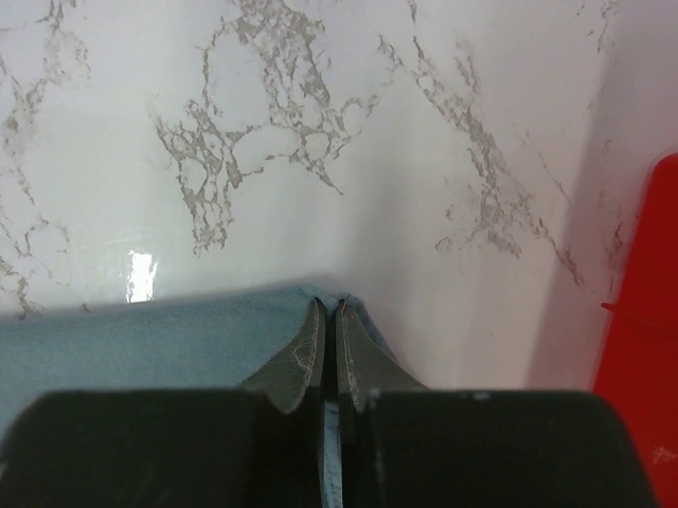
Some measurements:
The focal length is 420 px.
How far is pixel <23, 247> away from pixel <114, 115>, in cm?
approximately 5.7 centimetres

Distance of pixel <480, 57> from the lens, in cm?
approximately 14.7 centimetres

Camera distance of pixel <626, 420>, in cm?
approximately 14.0 centimetres

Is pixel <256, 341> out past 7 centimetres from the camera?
yes

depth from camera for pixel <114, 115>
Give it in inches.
approximately 5.6 inches

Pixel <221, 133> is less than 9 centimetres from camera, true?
no

